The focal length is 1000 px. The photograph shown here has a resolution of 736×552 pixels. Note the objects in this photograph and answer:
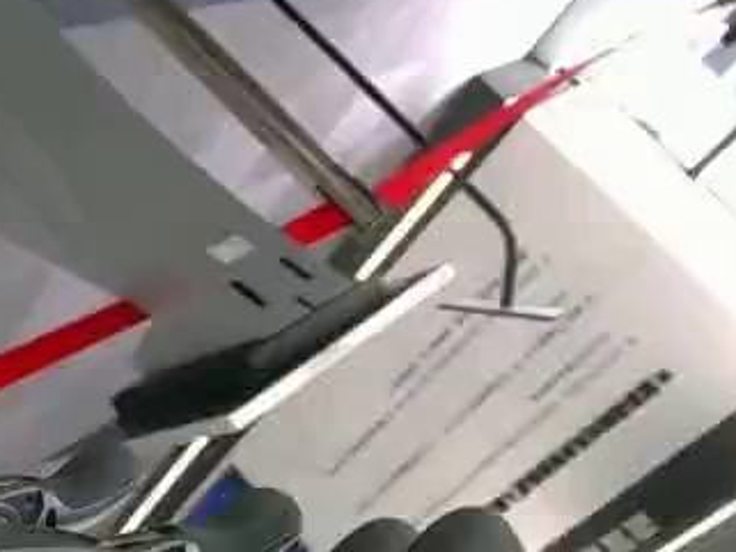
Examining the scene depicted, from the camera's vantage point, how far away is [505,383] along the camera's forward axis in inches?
226.83

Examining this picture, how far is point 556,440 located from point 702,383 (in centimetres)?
85.3

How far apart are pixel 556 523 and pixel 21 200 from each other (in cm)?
515.7

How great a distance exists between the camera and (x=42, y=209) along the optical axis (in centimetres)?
115.8

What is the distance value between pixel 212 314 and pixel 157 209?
0.156 metres

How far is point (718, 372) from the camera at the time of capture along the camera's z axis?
5268mm

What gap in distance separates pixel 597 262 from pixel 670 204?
57.6cm

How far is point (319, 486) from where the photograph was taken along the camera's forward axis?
6523 millimetres

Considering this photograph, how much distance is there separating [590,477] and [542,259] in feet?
4.135

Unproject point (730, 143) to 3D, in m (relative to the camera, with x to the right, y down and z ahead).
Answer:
(1.968, -0.732, 5.834)

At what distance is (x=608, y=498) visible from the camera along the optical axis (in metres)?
5.689

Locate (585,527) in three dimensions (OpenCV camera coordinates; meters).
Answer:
(1.204, 1.432, 5.800)

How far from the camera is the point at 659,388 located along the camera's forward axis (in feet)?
17.743

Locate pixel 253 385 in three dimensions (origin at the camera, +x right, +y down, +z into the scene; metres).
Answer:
(-0.124, 0.116, 1.041)

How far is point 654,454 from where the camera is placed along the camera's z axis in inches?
216.74

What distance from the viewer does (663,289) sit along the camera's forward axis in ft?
17.383

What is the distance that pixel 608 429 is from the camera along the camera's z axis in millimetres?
5574
